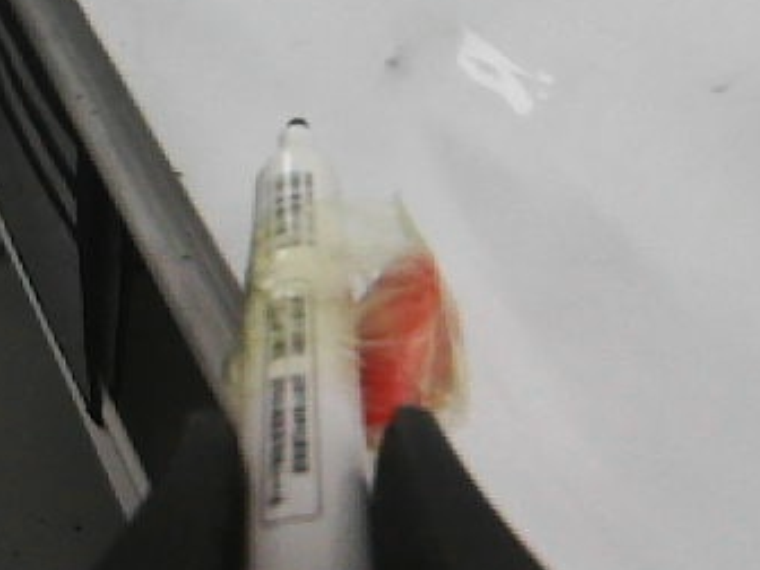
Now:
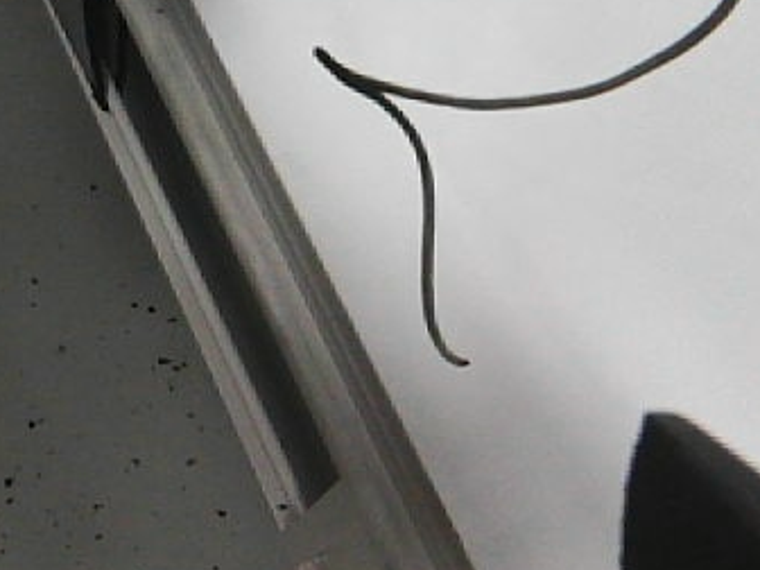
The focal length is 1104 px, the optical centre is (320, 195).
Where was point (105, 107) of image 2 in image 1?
[99, 422]
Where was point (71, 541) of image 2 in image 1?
out of view
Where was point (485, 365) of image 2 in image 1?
out of view
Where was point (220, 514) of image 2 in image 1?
out of view
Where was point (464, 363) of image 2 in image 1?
out of view
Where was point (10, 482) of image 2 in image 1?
out of view
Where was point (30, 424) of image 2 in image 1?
out of view
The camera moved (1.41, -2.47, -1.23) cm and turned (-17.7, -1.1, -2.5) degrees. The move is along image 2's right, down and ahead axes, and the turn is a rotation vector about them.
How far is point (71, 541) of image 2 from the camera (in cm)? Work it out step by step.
Match in image 1: out of view, so can't triangulate
Depth ~ 104.7 cm
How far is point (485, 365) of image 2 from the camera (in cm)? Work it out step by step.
Match in image 1: out of view, so can't triangulate
Depth ~ 24.0 cm
